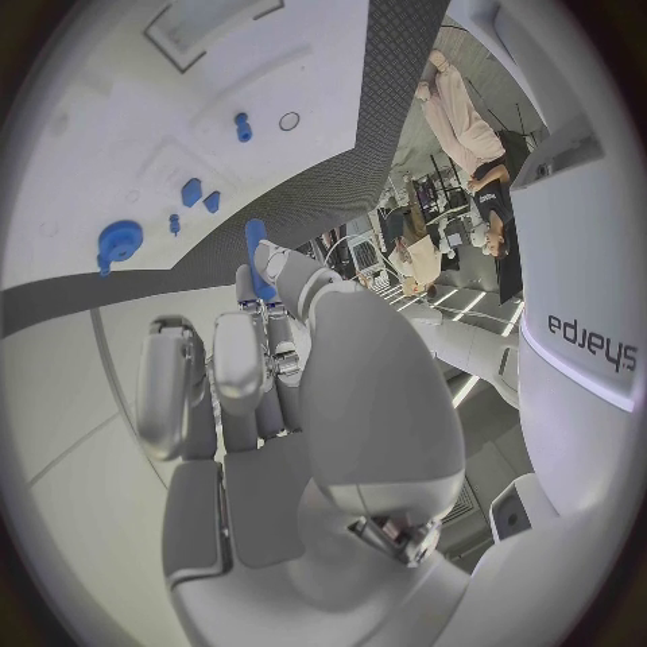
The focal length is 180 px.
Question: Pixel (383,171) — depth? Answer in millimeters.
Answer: I'd estimate 329 mm.

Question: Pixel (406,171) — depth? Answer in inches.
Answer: Looks like 69.1 in.

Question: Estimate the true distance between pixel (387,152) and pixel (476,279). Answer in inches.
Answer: Somewhere around 156.6 in.

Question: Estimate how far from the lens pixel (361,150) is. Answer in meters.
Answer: Roughly 0.236 m from the viewpoint.

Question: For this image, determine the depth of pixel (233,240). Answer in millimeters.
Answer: Approximately 351 mm.

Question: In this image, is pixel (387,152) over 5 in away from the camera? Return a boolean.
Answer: True

